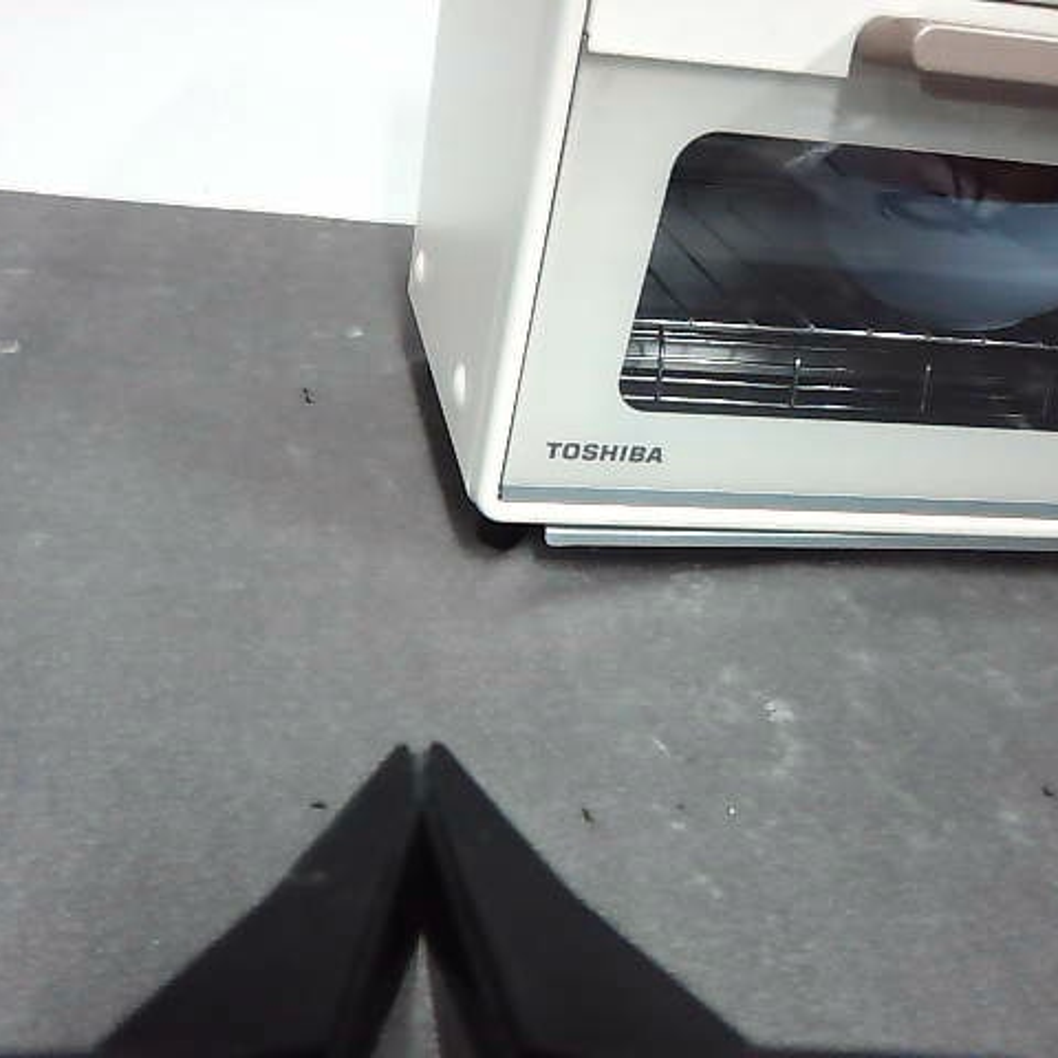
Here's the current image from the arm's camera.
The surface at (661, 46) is 180 mm above the table.
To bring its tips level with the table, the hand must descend 120 mm.
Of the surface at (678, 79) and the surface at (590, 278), the surface at (678, 79) is higher.
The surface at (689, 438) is 61 mm above the table.
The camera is 211 mm above the table.
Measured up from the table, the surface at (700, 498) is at 37 mm.
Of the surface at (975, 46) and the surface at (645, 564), the surface at (645, 564) is lower.
